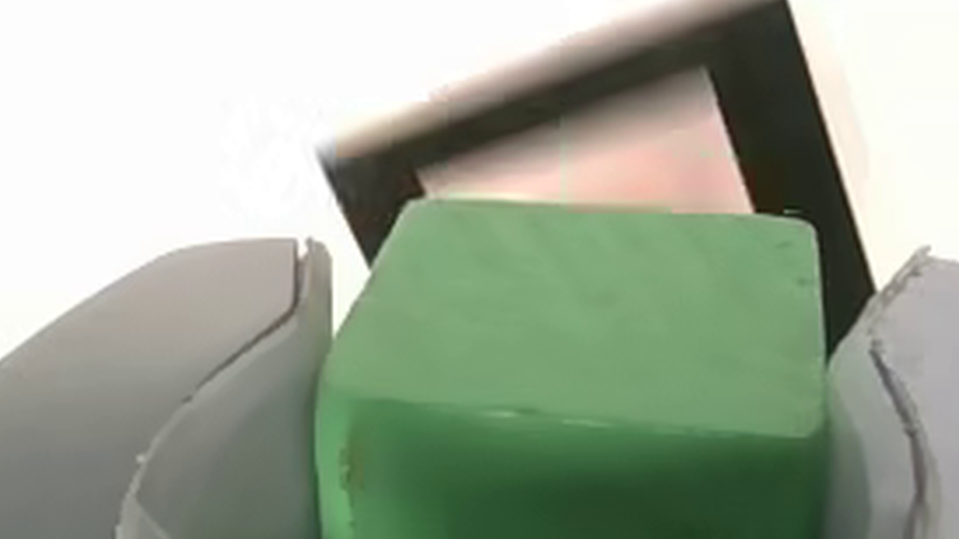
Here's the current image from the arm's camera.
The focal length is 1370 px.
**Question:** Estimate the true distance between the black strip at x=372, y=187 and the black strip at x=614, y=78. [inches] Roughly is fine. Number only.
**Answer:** 2

